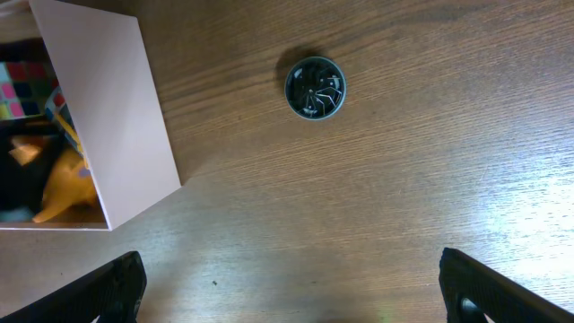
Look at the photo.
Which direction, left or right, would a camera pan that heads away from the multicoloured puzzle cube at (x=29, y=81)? Right
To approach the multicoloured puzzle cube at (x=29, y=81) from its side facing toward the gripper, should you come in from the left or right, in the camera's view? Right
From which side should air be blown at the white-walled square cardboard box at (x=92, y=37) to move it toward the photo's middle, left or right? Left
